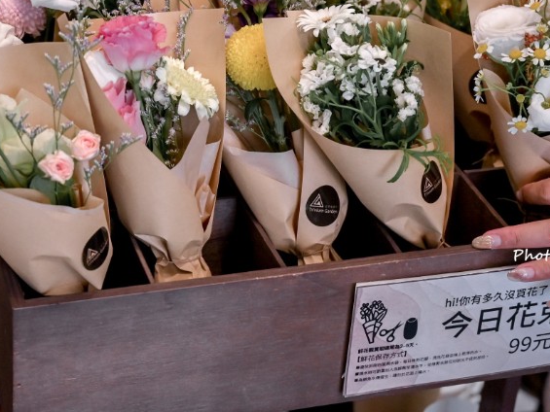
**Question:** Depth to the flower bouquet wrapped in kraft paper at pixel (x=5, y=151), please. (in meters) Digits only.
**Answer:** 1.20

